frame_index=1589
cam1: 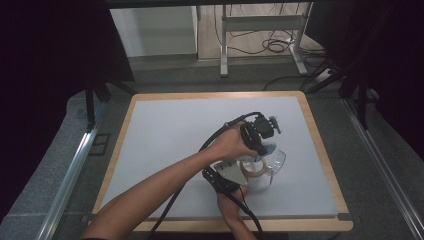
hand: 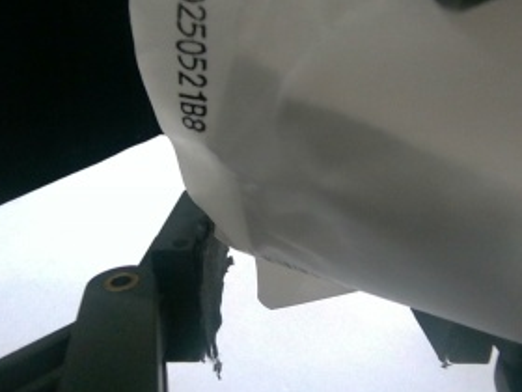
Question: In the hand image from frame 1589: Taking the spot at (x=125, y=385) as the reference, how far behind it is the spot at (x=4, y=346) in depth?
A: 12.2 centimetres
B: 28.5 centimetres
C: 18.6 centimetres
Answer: C: 18.6 centimetres

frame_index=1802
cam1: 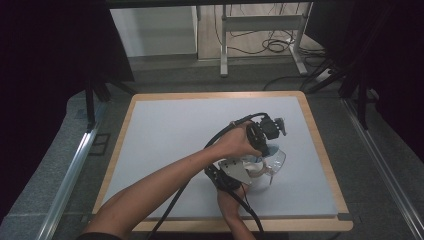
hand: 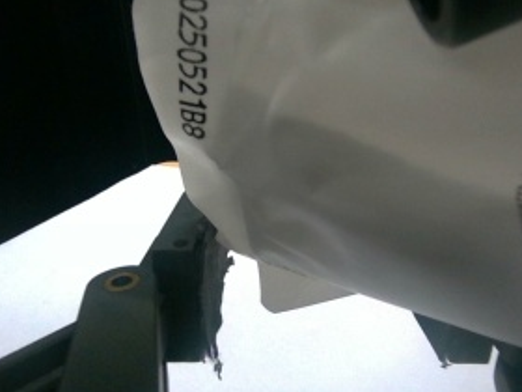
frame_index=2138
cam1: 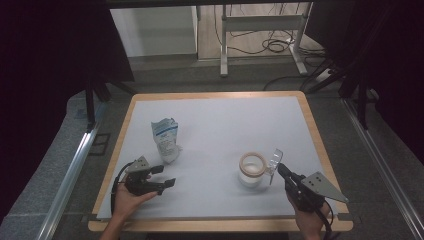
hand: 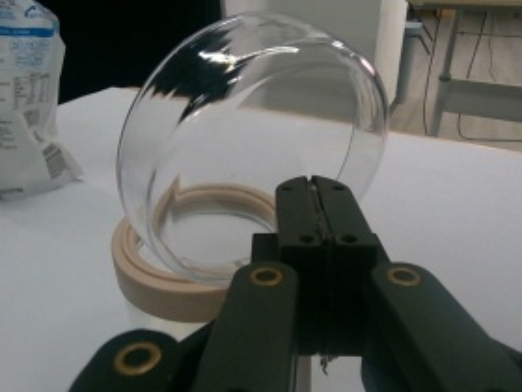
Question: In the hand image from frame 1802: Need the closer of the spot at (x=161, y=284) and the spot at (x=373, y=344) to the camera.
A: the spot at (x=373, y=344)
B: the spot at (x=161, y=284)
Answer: B: the spot at (x=161, y=284)

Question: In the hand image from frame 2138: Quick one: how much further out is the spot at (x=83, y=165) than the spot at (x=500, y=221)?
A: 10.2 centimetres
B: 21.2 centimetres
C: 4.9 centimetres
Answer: A: 10.2 centimetres

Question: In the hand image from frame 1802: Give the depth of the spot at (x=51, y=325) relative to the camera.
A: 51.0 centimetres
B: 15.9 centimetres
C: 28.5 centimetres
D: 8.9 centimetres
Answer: C: 28.5 centimetres

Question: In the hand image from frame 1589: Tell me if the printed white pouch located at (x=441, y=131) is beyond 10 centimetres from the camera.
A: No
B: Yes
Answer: A: No

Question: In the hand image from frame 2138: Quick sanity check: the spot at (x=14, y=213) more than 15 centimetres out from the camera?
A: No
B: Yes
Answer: B: Yes

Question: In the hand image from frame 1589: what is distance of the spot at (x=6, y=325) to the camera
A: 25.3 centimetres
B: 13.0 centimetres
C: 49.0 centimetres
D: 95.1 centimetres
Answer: A: 25.3 centimetres

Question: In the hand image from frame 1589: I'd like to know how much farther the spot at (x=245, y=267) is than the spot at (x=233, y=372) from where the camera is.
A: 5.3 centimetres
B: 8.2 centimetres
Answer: B: 8.2 centimetres

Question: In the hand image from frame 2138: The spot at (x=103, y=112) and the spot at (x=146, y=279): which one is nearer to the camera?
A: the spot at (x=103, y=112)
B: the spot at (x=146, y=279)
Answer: B: the spot at (x=146, y=279)

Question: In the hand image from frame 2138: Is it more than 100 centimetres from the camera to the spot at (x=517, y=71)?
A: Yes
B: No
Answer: A: Yes

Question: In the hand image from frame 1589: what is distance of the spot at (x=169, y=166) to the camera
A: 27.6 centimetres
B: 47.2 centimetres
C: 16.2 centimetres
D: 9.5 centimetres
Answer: B: 47.2 centimetres

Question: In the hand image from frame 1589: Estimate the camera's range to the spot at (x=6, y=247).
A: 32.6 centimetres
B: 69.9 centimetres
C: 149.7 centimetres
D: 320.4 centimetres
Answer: A: 32.6 centimetres

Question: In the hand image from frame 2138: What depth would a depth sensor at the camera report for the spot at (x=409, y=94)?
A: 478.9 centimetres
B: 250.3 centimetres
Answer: B: 250.3 centimetres

